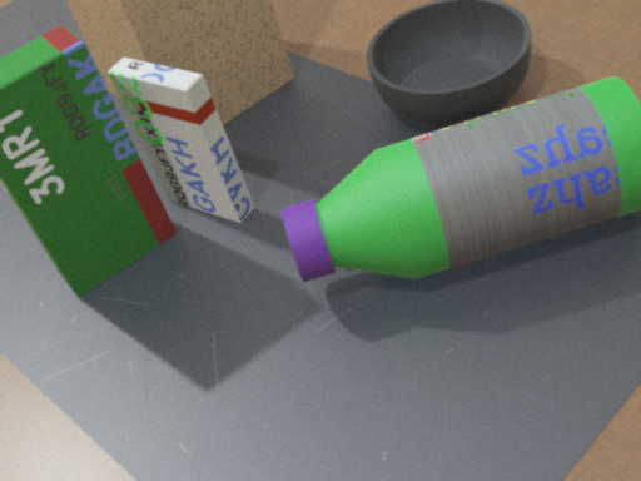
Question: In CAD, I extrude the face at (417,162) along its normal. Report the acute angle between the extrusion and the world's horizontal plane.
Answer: 81 degrees

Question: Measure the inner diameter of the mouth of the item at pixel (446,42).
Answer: 7.1cm

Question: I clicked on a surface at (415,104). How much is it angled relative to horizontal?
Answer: 85 degrees

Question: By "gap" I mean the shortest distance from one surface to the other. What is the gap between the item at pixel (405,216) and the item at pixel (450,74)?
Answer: 3.3cm

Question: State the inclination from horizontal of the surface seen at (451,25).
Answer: 76 degrees

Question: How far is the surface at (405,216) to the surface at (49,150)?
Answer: 14.3cm

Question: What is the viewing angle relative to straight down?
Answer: 47 degrees

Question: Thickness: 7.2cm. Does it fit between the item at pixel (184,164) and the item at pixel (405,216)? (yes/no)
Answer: no

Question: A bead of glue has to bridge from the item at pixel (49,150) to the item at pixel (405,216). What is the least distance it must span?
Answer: 6.8cm

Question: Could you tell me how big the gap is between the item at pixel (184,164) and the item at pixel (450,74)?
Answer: 7.6cm

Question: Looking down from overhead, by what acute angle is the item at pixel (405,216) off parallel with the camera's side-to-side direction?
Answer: 11 degrees

